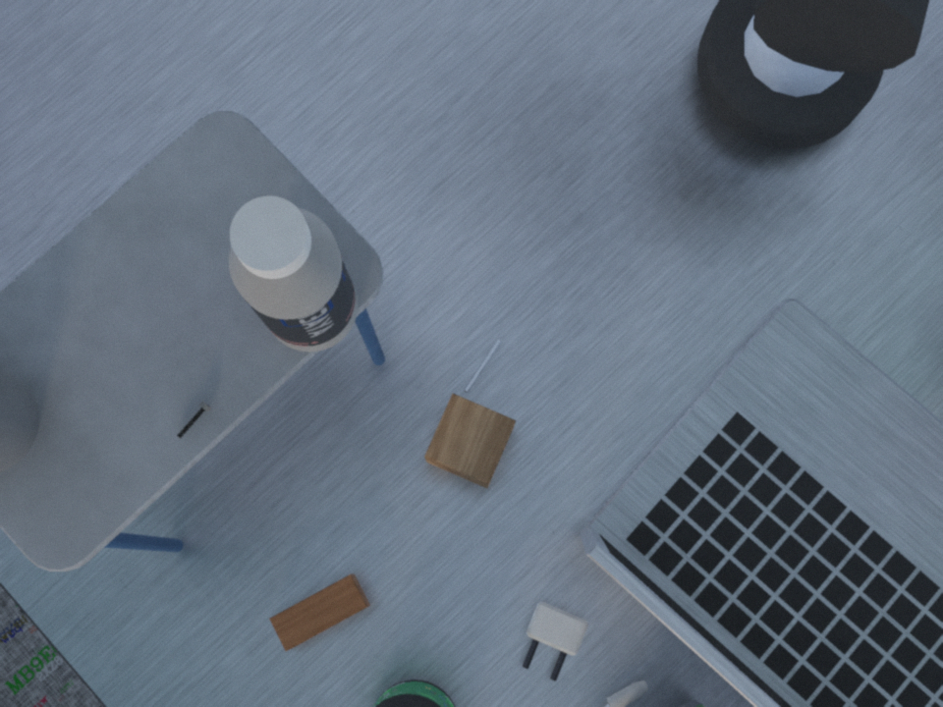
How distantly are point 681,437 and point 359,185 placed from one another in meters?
0.28

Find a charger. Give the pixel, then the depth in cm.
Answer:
(555, 633), 75.8 cm

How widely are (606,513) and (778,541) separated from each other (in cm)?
11.1

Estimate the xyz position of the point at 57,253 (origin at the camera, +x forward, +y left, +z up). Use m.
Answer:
(0.599, 0.205, 0.049)

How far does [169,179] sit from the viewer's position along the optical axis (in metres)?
0.61

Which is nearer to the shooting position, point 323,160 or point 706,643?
point 706,643

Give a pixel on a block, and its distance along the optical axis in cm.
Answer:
(319, 612), 74.8 cm

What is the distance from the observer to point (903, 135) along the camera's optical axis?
833 mm

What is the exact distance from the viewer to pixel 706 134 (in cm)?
83.2

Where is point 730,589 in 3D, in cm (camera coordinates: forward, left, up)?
(76.5, -16.4, -15.0)

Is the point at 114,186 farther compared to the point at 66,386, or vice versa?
the point at 114,186

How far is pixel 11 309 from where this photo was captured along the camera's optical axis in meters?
0.59

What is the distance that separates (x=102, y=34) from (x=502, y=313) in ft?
1.12

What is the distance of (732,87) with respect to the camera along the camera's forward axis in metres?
0.80

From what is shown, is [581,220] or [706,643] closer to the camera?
[706,643]

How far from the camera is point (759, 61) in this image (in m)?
0.79

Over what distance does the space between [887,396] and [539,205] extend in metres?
0.26

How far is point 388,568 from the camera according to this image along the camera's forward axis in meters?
0.78

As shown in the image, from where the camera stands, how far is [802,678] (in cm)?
75.6
